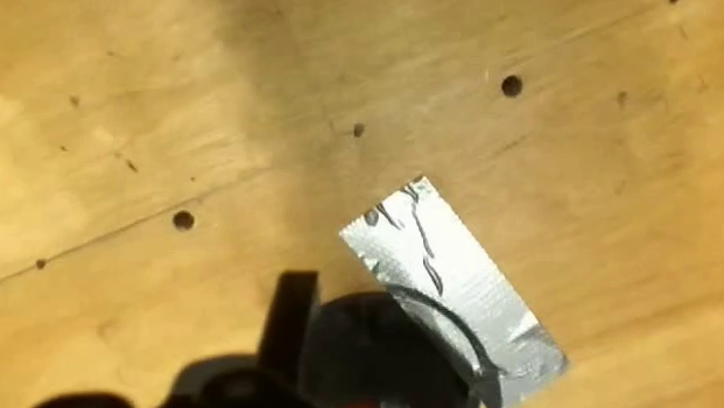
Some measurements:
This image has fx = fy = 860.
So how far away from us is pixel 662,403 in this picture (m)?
Estimated at 0.427 m.

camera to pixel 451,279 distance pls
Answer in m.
The depth is 0.401 m.

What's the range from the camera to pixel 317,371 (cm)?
Maybe 37.0 cm.

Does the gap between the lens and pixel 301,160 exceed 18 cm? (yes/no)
yes

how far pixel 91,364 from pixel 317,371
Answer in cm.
Looks like 11.9 cm.

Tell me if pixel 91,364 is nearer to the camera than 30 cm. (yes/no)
no

